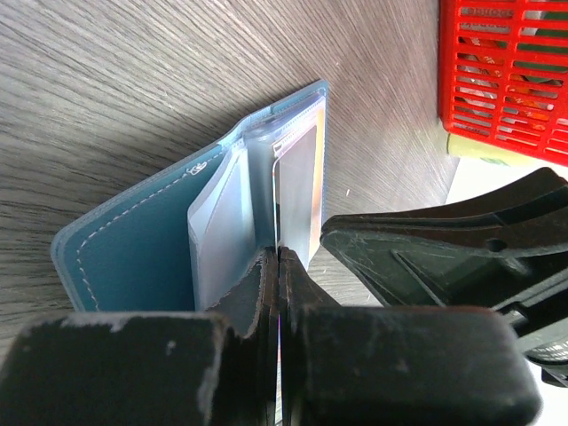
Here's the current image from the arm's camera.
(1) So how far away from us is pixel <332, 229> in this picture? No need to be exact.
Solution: About 18 centimeters.
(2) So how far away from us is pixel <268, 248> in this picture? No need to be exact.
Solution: About 14 centimeters.
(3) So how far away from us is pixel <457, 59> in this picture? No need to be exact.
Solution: About 34 centimeters.
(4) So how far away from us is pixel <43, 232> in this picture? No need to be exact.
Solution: About 9 centimeters.
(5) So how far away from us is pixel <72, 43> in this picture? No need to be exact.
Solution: About 9 centimeters.
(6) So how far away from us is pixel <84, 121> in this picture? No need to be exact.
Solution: About 9 centimeters.
